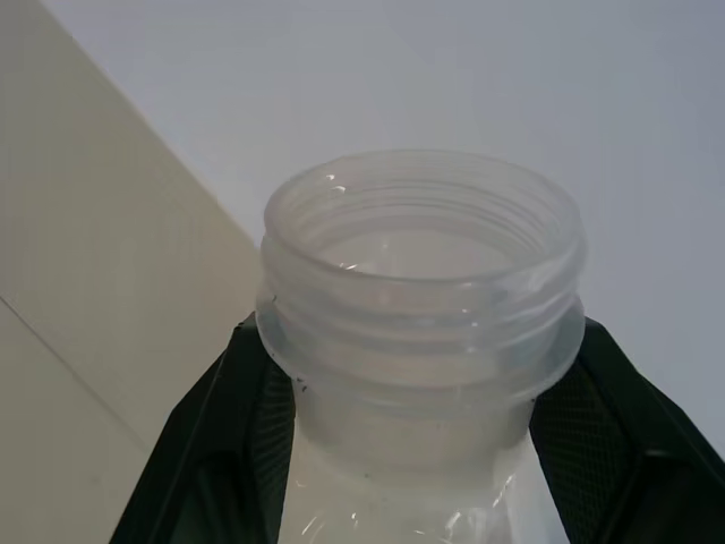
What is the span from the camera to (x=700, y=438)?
2.31 inches

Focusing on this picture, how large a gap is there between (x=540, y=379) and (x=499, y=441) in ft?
0.054

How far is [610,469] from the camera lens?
0.205 ft

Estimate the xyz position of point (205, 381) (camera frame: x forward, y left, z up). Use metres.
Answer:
(0.065, 0.022, -0.016)

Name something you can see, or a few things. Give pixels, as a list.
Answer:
- empty jar (420, 283)

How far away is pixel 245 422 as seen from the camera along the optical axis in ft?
0.194

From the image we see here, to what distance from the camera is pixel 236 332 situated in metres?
0.070

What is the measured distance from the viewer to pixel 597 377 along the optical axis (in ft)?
0.214

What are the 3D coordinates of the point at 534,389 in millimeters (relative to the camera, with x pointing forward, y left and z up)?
(68, -27, -18)

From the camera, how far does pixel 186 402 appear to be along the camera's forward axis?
6.3 cm

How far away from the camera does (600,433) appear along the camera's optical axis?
0.063 meters

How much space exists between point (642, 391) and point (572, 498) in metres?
0.021

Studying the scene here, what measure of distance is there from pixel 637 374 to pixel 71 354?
33.6 cm

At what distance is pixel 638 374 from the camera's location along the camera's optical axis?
0.215 ft

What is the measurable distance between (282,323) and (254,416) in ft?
0.051
